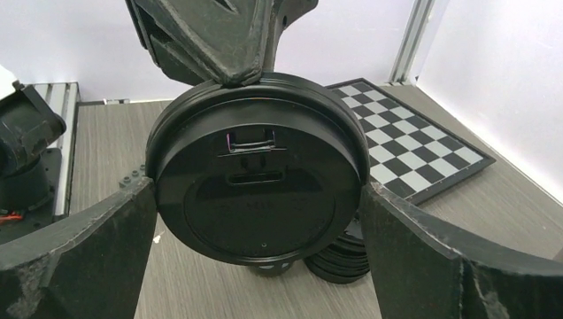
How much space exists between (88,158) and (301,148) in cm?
51.3

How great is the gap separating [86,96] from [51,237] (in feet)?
2.395

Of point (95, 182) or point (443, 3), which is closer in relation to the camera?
point (95, 182)

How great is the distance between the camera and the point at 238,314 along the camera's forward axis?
1.306 ft

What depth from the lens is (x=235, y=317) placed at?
0.394 meters

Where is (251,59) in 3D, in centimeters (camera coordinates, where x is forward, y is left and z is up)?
(13.0, 1.0, 3.4)

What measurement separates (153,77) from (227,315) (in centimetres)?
51.9

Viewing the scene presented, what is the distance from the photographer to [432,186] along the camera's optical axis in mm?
575

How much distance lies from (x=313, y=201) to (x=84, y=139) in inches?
21.43

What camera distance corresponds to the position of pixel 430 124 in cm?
71.4

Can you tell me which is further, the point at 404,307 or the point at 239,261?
the point at 239,261

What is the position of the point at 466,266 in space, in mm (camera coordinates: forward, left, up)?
(75, -35, -20)

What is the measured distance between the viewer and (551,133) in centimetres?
63.9

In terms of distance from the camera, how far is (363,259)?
0.418 metres

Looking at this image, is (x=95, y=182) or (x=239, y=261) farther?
(x=95, y=182)

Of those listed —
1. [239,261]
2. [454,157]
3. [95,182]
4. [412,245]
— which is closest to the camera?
[412,245]

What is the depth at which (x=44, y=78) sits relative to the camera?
2.223 feet

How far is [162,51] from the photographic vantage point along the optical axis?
0.173 meters

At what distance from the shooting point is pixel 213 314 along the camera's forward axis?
0.393 m

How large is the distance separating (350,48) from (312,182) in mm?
778

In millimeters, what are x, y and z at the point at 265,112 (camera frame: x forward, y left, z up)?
(125, 5, 15)

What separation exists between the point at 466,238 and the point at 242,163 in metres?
0.070

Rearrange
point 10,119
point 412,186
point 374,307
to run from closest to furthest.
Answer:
point 10,119 → point 374,307 → point 412,186
